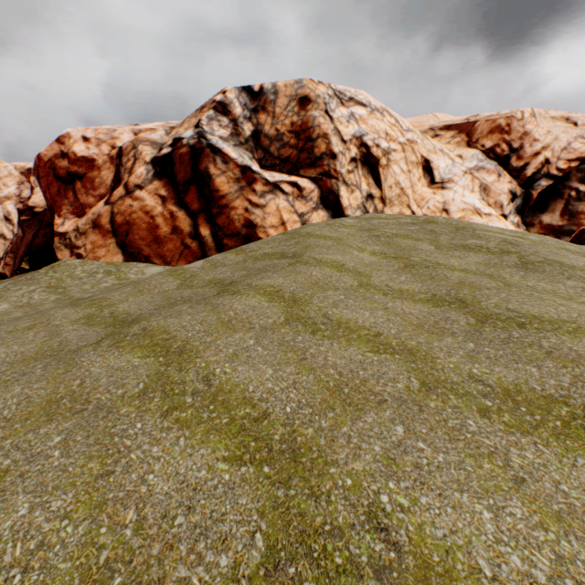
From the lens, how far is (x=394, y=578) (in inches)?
84.0

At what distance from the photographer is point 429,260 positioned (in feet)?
36.0

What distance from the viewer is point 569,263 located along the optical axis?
10.6 m

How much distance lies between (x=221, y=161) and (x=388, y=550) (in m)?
20.7

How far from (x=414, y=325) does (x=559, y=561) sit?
4.38 m

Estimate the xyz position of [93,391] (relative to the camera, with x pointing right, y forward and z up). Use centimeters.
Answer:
(-310, 456, -155)

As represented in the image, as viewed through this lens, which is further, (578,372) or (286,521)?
(578,372)

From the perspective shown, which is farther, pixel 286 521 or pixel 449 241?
pixel 449 241

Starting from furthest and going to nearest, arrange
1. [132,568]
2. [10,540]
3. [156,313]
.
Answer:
[156,313] > [10,540] > [132,568]

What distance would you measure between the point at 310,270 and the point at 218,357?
5.22 meters

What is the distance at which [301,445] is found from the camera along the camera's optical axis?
341cm

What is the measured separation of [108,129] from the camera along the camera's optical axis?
928 inches

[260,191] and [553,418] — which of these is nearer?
[553,418]

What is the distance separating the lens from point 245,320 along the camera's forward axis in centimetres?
657

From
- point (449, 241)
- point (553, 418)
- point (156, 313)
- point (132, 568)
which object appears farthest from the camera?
point (449, 241)

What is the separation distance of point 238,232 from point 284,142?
7.80m

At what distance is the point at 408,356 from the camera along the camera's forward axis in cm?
524

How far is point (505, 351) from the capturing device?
5.29 metres

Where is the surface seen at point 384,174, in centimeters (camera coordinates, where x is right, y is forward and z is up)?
(709, 2256, 913)

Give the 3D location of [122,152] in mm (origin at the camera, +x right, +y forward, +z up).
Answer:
(-12889, 22234, 10666)

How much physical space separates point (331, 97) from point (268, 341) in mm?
22402

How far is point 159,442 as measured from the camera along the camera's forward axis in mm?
3492

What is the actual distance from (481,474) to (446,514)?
682 mm
